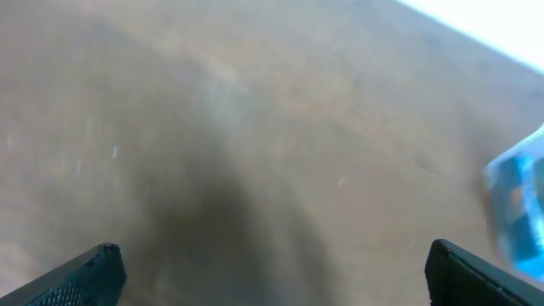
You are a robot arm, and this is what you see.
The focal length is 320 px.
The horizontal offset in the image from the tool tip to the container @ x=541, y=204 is 21.4 cm right.
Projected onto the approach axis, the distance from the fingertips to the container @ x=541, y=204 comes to 13.2 cm.
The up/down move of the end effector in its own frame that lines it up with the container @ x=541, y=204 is 7.8 cm down.
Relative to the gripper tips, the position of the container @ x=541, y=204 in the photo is higher.
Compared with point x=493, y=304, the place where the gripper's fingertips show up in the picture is higher.
